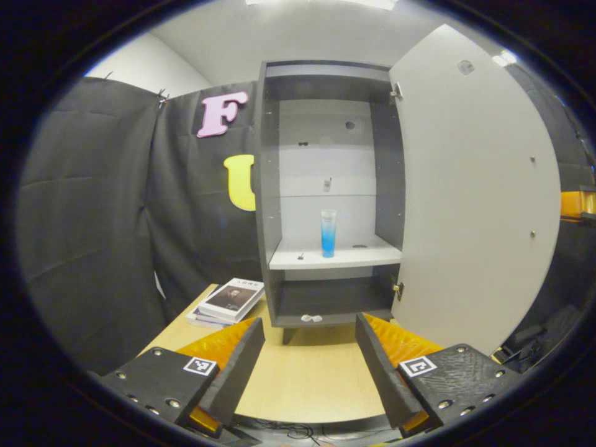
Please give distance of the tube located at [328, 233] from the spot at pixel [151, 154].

approximately 115.9 centimeters

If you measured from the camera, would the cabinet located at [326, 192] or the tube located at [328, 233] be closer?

the tube

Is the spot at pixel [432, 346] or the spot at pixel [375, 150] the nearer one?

the spot at pixel [432, 346]

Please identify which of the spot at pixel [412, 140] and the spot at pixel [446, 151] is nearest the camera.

the spot at pixel [446, 151]

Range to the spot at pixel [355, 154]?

approximately 72.4 centimeters

